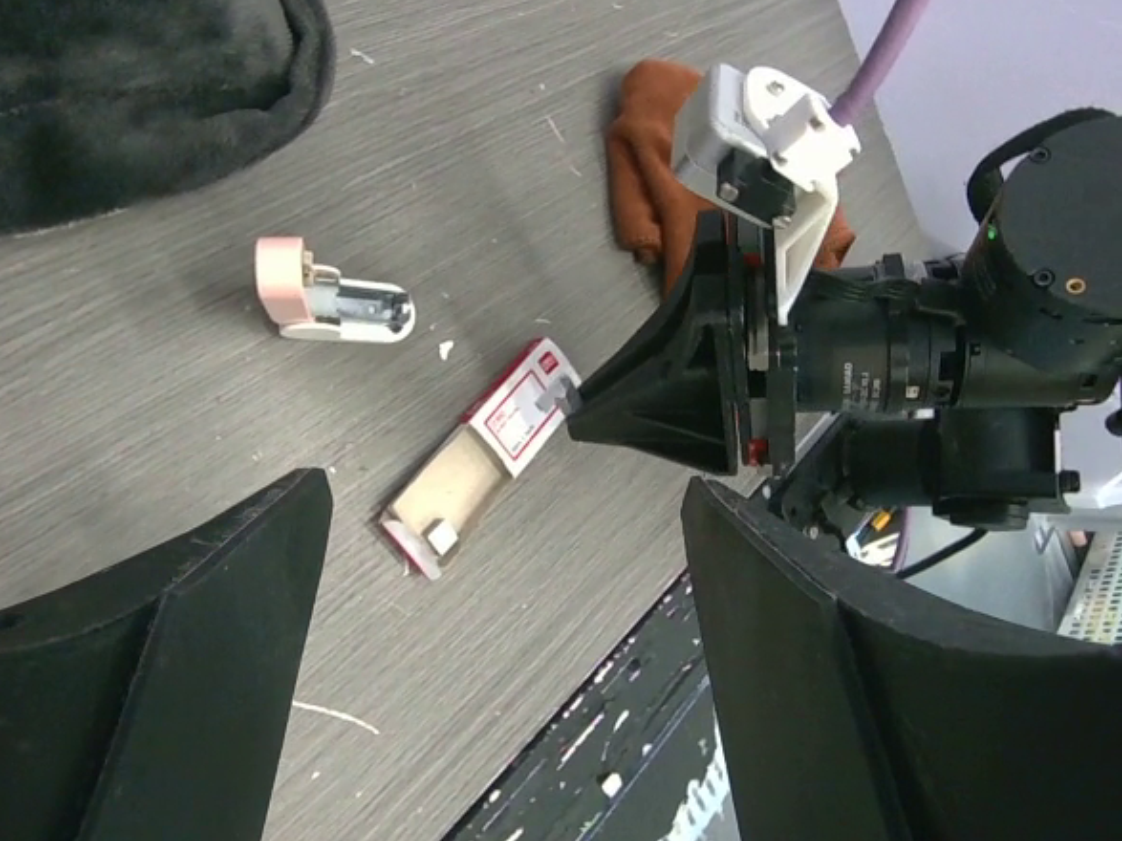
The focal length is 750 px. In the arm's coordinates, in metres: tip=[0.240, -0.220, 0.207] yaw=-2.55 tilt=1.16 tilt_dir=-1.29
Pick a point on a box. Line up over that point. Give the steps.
Box: pixel (511, 421)
Where the gripper would land: (234, 510)
Offset right in the image ~ 0.128 m
Offset up in the image ~ 0.048 m
Image right, in the arm's axes = (cos(yaw), sin(yaw)) = (cos(-2.55), sin(-2.55)) = (-0.830, -0.558)
Image up, in the arm's axes = (-sin(yaw), cos(yaw)) = (0.558, -0.830)
Move = offset right * image right + offset up * image up = 0.128 * (-0.830, -0.558) + 0.048 * (0.558, -0.830) = (-0.079, -0.111) m
Target = tip + move = (0.240, -0.220) + (-0.079, -0.111) = (0.161, -0.331) m
Distance to move = sqrt((-0.079)**2 + (-0.111)**2) = 0.136 m
Lined up before the move (within 0.02 m)? 0.136 >= 0.02, so no
